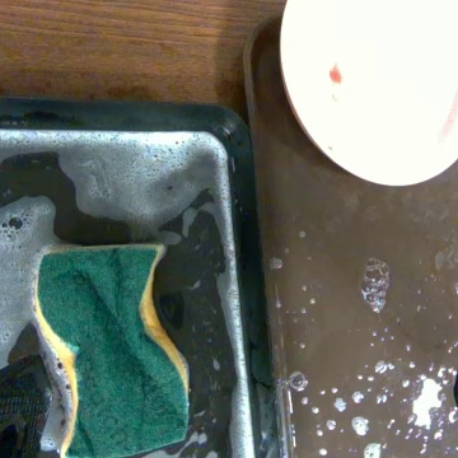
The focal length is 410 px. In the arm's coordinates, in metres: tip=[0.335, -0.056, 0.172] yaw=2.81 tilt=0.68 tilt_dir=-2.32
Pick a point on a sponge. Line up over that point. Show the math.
Sponge: pixel (122, 363)
Where the gripper would land: (166, 322)
Error right in the image ≈ -0.026 m
Error up in the image ≈ -0.020 m
Image right, in the arm's axes = (cos(yaw), sin(yaw)) = (cos(2.81), sin(2.81)) = (-0.946, 0.326)
Image up, in the arm's axes = (-sin(yaw), cos(yaw)) = (-0.326, -0.946)
Move = error right * image right + error up * image up = -0.026 * (-0.946, 0.326) + (-0.020) * (-0.326, -0.946) = (0.031, 0.010) m
New position = tip + move = (0.335, -0.056) + (0.031, 0.010) = (0.366, -0.046) m
Length of the move = sqrt(0.031^2 + 0.010^2) = 0.033 m
Lined up to begin with (within 0.02 m)? 0.033 >= 0.02, so no
